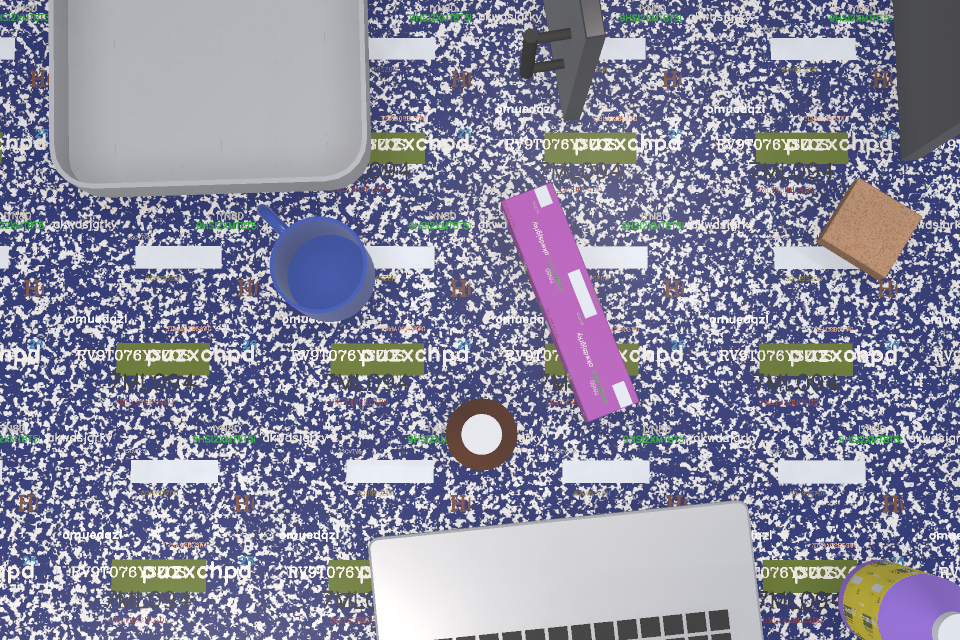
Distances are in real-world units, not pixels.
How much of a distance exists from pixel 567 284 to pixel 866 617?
0.350m

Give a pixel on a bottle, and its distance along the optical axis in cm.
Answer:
[481, 434], 99.6 cm

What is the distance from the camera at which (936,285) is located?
1143 millimetres

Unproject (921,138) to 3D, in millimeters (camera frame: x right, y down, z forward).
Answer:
(359, -148, 1096)

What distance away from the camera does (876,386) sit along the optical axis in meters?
1.136

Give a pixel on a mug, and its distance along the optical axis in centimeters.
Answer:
(320, 266), 114.1 centimeters

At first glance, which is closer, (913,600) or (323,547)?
(913,600)

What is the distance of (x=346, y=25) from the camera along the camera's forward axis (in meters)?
1.159

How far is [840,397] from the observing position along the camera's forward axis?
113.6cm

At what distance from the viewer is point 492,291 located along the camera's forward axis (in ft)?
3.750

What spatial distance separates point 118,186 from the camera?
1.107 metres

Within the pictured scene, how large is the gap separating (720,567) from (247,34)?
60.3 cm

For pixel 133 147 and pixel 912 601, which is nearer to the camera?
pixel 912 601

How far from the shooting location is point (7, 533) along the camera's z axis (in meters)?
1.126

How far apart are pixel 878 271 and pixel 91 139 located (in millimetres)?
674

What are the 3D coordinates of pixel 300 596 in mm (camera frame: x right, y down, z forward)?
(-150, 230, 1122)

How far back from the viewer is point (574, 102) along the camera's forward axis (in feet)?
3.572

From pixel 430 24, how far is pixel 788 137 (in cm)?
32.3
